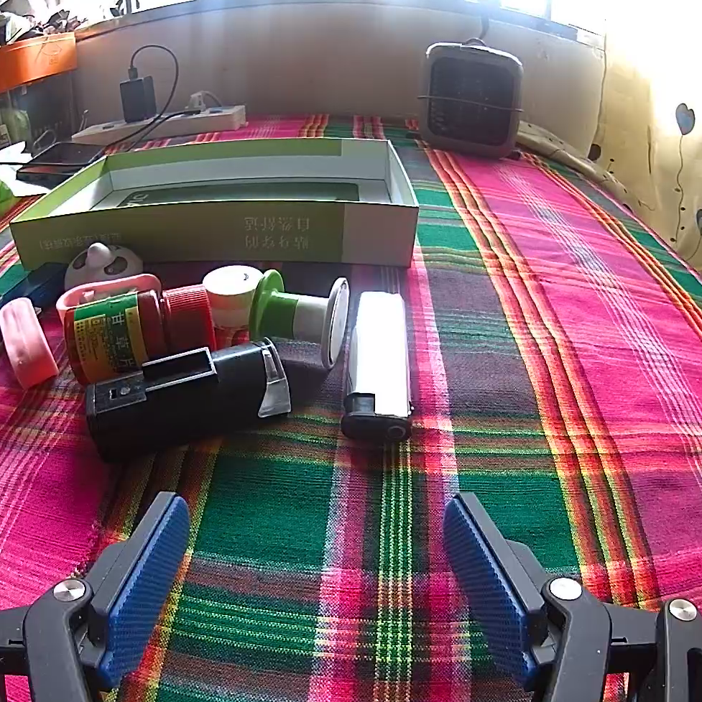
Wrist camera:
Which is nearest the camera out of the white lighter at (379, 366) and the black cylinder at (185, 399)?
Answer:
The black cylinder
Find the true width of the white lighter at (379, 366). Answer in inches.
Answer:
0.9 in
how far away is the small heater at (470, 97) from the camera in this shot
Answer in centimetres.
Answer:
38.5 cm
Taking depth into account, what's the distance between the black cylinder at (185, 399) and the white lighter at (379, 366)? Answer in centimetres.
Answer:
6.6 cm
